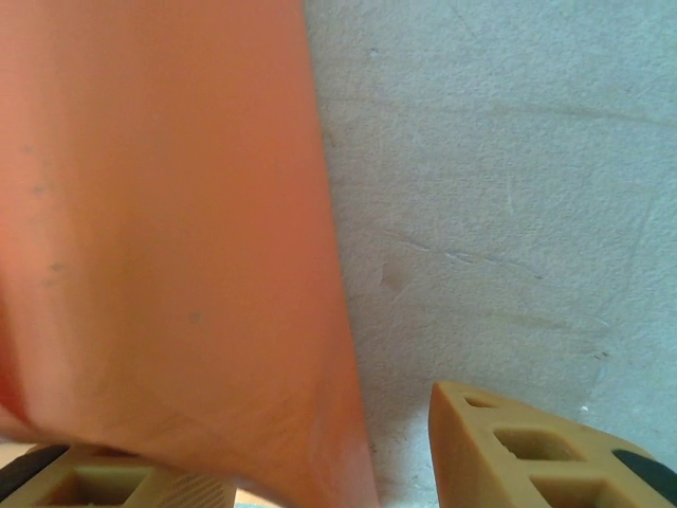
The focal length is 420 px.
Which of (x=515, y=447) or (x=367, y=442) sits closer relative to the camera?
(x=515, y=447)

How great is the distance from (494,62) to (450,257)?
0.042 m

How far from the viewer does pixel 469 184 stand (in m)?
0.091

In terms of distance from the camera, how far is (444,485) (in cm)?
8.3

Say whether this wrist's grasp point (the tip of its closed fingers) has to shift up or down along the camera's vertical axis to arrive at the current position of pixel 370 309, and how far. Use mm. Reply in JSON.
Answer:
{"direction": "up", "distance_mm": 20}

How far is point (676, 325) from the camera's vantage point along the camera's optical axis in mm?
83

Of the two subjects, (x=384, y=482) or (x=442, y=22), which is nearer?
(x=442, y=22)

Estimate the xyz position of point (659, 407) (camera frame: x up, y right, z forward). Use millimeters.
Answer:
(-33, 68, 86)

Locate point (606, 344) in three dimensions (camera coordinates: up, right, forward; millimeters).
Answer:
(-20, 57, 87)

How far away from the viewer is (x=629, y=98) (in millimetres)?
79

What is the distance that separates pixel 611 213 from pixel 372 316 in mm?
56

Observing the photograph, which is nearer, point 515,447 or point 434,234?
point 515,447

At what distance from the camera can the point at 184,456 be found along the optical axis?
6.4 centimetres

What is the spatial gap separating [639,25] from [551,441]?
0.077 m

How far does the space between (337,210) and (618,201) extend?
0.059 meters

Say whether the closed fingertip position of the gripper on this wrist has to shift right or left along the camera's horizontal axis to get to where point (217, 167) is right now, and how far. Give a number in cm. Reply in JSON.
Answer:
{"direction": "left", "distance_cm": 2.2}

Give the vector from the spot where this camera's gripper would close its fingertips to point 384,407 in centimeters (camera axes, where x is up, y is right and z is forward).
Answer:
(-0.6, 1.2, 1.2)

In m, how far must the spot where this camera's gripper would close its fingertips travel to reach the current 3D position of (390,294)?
0.027

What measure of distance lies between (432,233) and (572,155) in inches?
1.27

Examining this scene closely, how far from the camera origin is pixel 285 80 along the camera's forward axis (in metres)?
0.089

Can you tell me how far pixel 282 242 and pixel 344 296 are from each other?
0.026 m

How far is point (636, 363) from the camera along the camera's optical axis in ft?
0.283

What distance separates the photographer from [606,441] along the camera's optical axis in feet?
0.216

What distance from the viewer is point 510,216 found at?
8.9 cm

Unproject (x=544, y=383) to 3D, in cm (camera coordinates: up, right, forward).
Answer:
(-3.0, 4.7, 9.3)
